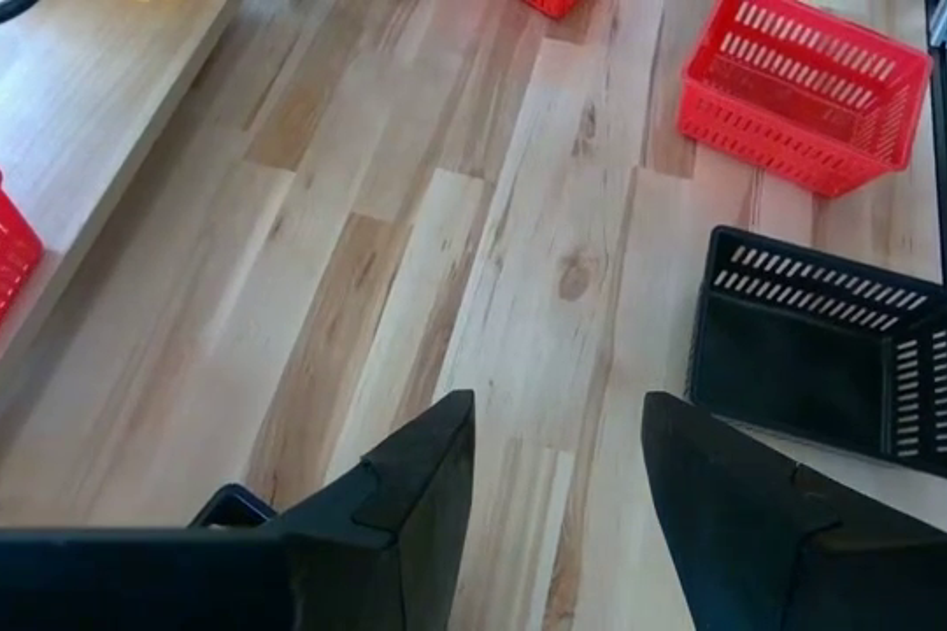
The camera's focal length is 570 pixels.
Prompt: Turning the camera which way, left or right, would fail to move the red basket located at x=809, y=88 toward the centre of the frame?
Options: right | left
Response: left

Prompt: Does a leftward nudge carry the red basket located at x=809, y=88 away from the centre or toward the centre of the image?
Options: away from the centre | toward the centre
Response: toward the centre

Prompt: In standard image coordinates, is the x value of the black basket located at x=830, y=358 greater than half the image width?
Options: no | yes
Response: yes

